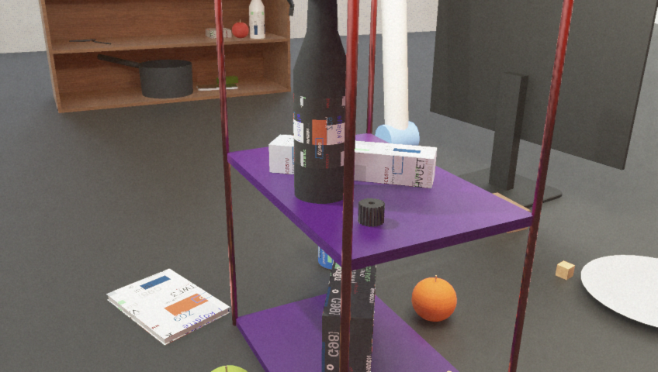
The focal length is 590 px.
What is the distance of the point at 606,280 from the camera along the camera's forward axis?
101.5 cm

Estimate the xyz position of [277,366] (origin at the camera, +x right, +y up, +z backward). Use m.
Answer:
(-0.069, -0.241, -0.784)

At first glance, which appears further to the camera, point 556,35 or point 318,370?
point 556,35

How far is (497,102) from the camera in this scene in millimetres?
1397

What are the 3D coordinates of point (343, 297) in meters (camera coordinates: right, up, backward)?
(0.013, -0.100, -0.526)

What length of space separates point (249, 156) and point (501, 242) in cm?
60.6

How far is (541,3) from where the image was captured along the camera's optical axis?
1246 mm

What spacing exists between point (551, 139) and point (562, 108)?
0.739m

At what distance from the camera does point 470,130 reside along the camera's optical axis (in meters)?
1.911

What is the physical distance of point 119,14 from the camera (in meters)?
2.301

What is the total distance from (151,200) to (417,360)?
77.8 centimetres

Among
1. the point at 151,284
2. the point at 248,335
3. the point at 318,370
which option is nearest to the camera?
the point at 318,370

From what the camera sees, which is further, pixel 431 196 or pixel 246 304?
pixel 246 304

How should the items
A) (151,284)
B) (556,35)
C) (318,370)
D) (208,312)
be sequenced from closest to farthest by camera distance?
(318,370)
(208,312)
(151,284)
(556,35)

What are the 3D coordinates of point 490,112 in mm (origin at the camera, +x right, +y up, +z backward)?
(388, 177, -1422)

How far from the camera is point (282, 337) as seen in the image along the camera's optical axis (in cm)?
84.5

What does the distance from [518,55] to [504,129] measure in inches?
6.65

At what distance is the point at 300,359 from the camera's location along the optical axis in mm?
800

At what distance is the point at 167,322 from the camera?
878 mm

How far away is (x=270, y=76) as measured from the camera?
2.575 metres

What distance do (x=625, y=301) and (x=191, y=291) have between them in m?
0.706

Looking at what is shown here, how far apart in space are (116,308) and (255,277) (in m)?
0.231

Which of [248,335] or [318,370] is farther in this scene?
[248,335]
